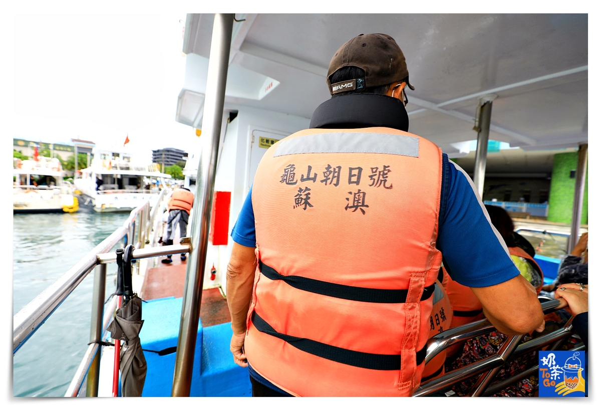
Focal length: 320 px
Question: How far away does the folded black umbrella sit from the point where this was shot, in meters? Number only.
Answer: 1.59

